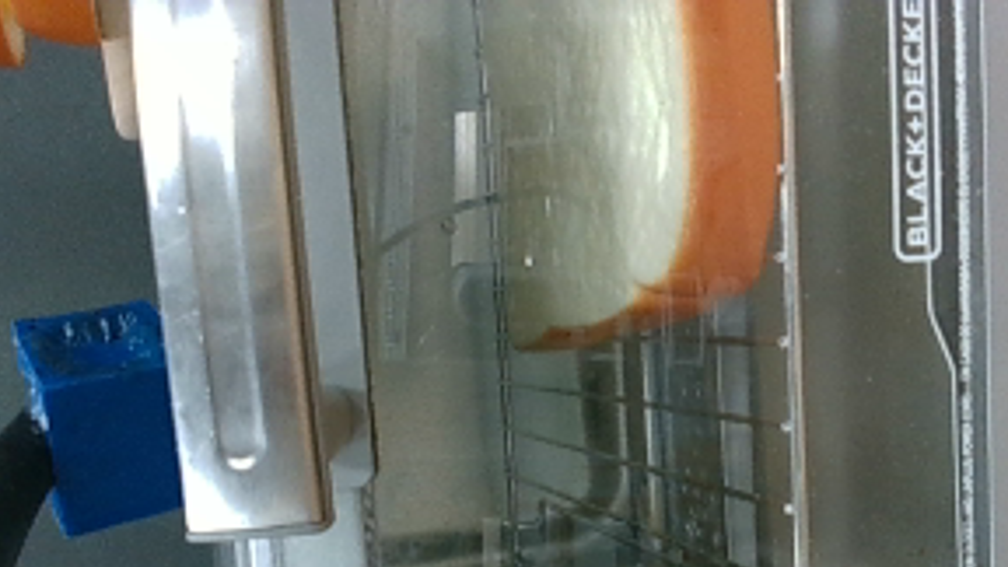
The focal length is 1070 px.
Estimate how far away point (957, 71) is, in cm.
23.6
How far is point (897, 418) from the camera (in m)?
0.24
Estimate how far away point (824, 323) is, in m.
0.23
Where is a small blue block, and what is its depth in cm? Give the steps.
Pixel: (92, 365)
Edges: (84, 314), (118, 521)
Size in the image = √((118 − 84)² + (521 − 314)²) = 210 px
True size ≈ 6.1 cm
Depth = focal length × true size / size in the image = 1070 × 6.1 / 210 = 31.1 cm
